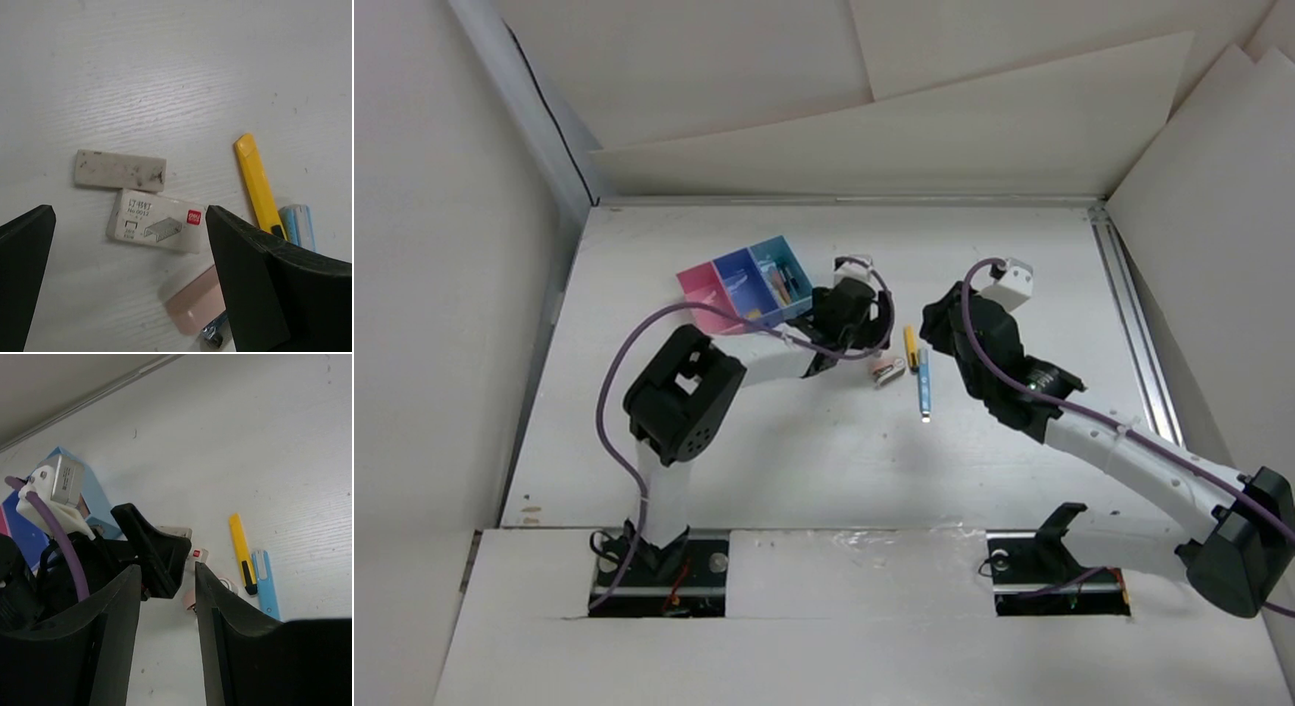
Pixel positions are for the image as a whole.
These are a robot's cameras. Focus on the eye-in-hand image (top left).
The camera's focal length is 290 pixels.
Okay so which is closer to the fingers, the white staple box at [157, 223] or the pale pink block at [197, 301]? white staple box
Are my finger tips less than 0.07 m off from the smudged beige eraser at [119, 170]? yes
